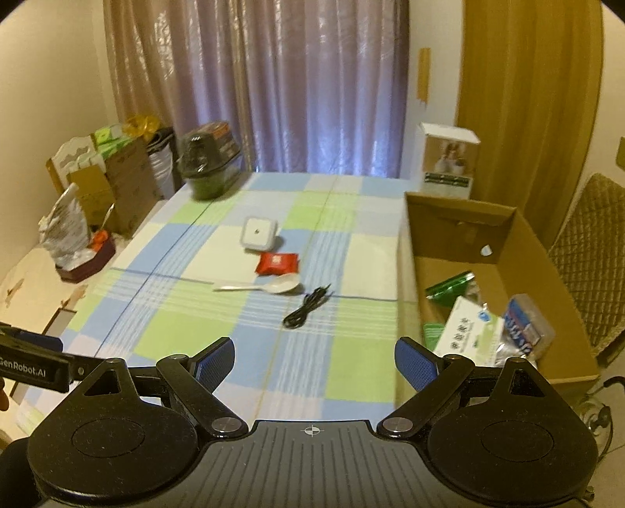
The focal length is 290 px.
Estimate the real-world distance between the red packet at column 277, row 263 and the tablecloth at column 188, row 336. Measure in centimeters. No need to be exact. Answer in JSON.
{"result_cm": 19}
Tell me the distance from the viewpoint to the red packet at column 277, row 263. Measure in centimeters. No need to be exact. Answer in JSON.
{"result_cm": 49}
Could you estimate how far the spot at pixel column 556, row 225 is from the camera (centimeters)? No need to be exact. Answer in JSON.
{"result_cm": 75}
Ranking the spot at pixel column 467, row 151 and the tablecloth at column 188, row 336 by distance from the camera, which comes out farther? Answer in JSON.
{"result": "spot at pixel column 467, row 151"}
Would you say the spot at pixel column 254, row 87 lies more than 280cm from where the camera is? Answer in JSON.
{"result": false}
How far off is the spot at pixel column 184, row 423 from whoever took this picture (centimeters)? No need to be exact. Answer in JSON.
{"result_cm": 5}
